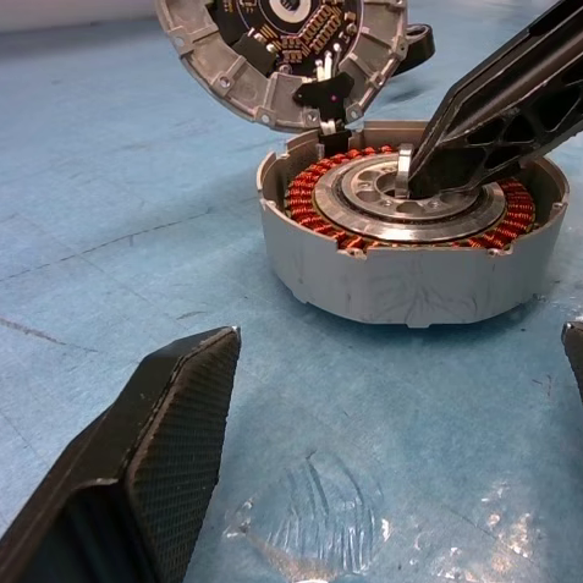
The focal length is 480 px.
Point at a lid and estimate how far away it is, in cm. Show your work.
Location: (292, 64)
Edges: (186, 66), (396, 66)
Size in pixels = 396 - 186 = 210 px
Actual size ~ 7.7 cm
Depth = focal length * actual size / size in pixels = 480 * 7.7 / 210 = 17.6 cm
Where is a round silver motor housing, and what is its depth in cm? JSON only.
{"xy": [414, 286], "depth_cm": 11.9}
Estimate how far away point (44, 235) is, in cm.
17.8
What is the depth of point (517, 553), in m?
0.090
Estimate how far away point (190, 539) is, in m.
0.080
